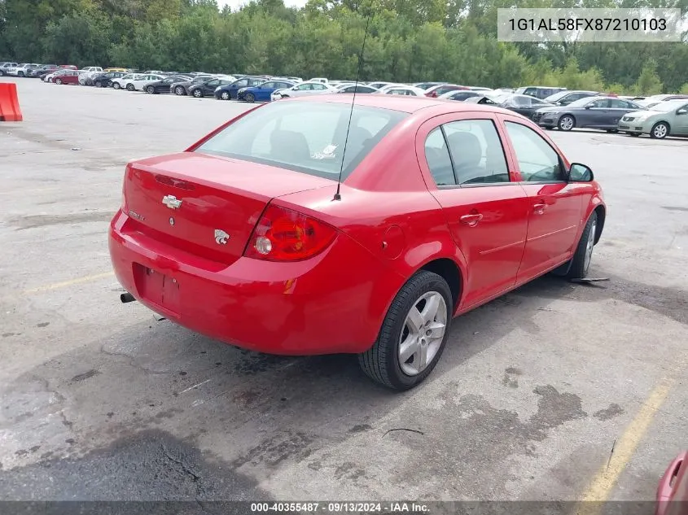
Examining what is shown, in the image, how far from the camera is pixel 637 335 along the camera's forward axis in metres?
4.45

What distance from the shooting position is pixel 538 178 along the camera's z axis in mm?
4555

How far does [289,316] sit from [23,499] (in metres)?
1.32

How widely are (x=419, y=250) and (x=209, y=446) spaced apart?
57.5 inches

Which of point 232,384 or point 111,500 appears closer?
point 111,500

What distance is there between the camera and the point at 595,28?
62594mm

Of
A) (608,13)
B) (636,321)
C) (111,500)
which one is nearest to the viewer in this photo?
(111,500)

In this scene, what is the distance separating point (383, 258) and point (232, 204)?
80 centimetres

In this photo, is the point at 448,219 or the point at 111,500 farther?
the point at 448,219

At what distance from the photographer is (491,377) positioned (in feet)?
12.1

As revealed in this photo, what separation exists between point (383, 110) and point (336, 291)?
4.59 ft

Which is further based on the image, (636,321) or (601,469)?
(636,321)

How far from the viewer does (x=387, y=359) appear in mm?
3227

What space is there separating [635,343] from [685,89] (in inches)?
2180

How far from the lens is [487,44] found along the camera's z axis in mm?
54594

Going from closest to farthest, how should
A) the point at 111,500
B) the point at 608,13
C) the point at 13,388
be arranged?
1. the point at 111,500
2. the point at 13,388
3. the point at 608,13

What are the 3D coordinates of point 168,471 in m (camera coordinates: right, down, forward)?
(-0.78, 0.95, 2.69)

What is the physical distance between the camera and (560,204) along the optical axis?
15.5ft

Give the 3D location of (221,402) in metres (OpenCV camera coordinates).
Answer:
(-0.66, 0.78, 3.26)

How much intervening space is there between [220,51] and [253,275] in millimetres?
63071

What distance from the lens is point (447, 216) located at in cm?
346

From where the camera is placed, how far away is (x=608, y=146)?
18906 mm

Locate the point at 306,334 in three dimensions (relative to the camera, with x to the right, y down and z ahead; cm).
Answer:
(-18, 37, 289)
